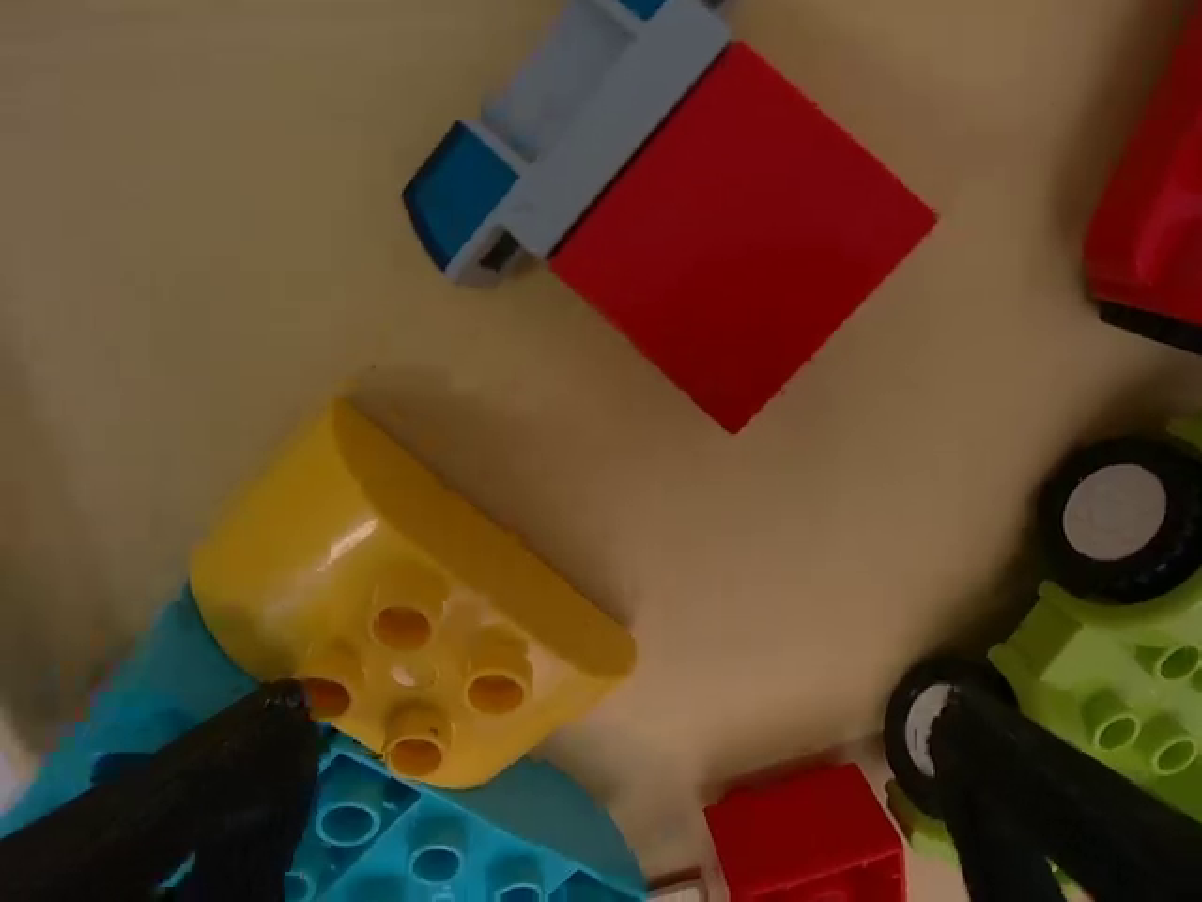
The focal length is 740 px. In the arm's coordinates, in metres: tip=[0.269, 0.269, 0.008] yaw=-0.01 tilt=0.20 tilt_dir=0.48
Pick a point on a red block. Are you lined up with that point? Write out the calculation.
Red block: at (744, 237)
Going straight down, the gripper lands at: (596, 633)
Gap right in the image ≈ 0.016 m
Gap up in the image ≈ 0.060 m
Image right, in the arm's axes = (cos(yaw), sin(yaw)) = (cos(-0.01), sin(-0.01)) = (1.000, -0.010)
Image up, in the arm's axes = (-sin(yaw), cos(yaw)) = (0.010, 1.000)
Move = gap right × image right + gap up × image up = 0.016 × (1.000, -0.010) + 0.060 × (0.010, 1.000) = (0.017, 0.060) m
New position = tip + move = (0.269, 0.269) + (0.017, 0.060) = (0.286, 0.329) m
Distance to move = √(0.017² + 0.060²) = 0.062 m
Lined up (within 0.02 m)? 0.062 ≥ 0.02, so no
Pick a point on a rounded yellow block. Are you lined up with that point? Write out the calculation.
Rounded yellow block: at (421, 544)
Going straight down, the gripper lands at: (596, 633)
Gap right in the image ≈ -0.024 m
Gap up in the image ≈ 0.021 m
Image right, in the arm's axes = (cos(yaw), sin(yaw)) = (cos(-0.01), sin(-0.01)) = (1.000, -0.010)
Image up, in the arm's axes = (-sin(yaw), cos(yaw)) = (0.010, 1.000)
Move = gap right × image right + gap up × image up = -0.024 × (1.000, -0.010) + 0.021 × (0.010, 1.000) = (-0.024, 0.021) m
New position = tip + move = (0.269, 0.269) + (-0.024, 0.021) = (0.245, 0.290) m
Distance to move = √((-0.024)² + 0.021²) = 0.032 m
Lined up (within 0.02 m)? 0.032 ≥ 0.02, so no
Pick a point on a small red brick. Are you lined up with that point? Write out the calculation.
Small red brick: at (808, 835)
Going straight down, the gripper lands at: (596, 633)
Gap right in the image ≈ 0.041 m
Gap up in the image ≈ -0.052 m
Image right, in the arm's axes = (cos(yaw), sin(yaw)) = (cos(-0.01), sin(-0.01)) = (1.000, -0.010)
Image up, in the arm's axes = (-sin(yaw), cos(yaw)) = (0.010, 1.000)
Move = gap right × image right + gap up × image up = 0.041 × (1.000, -0.010) + (-0.052) × (0.010, 1.000) = (0.040, -0.052) m
New position = tip + move = (0.269, 0.269) + (0.040, -0.052) = (0.309, 0.217) m
Distance to move = √(0.040² + (-0.052)²) = 0.066 m
Lined up (within 0.02 m)? 0.066 ≥ 0.02, so no
